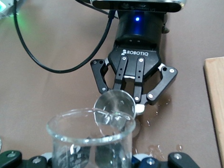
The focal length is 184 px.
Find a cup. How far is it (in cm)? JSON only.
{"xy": [86, 150], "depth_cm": 10.1}
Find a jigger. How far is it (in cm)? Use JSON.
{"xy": [115, 104], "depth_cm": 21.0}
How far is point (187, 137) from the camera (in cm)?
28.6
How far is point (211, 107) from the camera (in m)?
0.289
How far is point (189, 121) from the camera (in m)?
0.296
